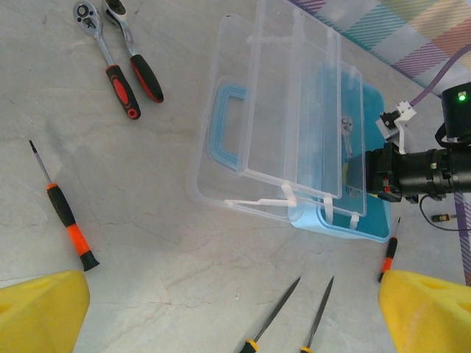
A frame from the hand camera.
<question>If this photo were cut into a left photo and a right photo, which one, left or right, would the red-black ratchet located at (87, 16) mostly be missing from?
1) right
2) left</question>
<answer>1) right</answer>
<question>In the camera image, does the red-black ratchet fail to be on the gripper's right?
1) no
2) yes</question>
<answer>2) yes</answer>
